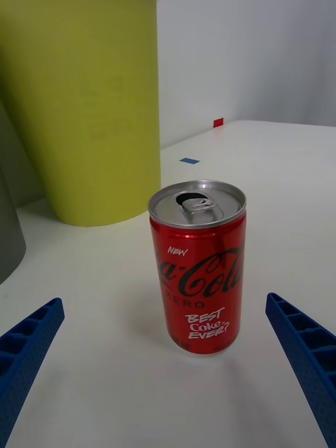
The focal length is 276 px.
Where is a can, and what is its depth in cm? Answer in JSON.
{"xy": [198, 266], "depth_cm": 13.7}
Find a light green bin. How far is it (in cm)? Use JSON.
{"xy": [84, 112], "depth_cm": 26.6}
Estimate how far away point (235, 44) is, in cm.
63.8
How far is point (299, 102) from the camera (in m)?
0.909
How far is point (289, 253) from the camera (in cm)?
26.0
